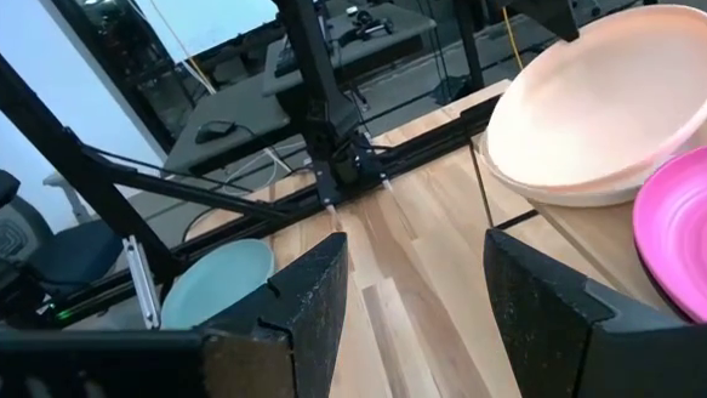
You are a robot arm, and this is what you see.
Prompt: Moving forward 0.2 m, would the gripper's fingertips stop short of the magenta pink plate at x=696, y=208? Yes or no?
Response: no

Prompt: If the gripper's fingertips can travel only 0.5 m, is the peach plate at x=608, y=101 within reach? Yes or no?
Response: yes

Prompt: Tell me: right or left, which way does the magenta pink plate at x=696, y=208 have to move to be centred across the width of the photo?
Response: left

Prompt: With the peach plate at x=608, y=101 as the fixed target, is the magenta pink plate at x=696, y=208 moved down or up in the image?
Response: up

